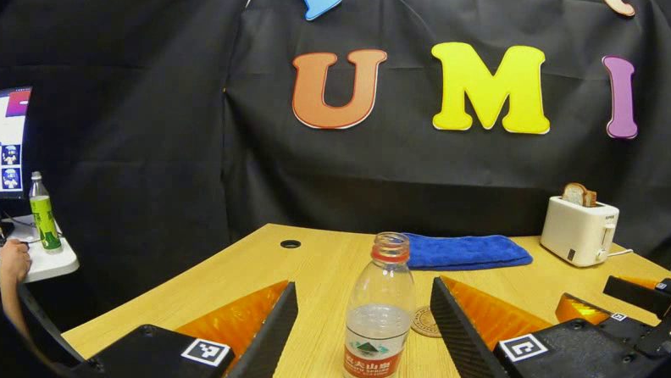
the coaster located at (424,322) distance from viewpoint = 339 millimeters
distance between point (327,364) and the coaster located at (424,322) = 163 millimeters
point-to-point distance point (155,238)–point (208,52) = 668 millimeters
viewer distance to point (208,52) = 698 millimeters
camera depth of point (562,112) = 512 millimeters
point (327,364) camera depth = 262 millimeters
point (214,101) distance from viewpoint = 758 millimeters
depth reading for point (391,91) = 675 millimeters
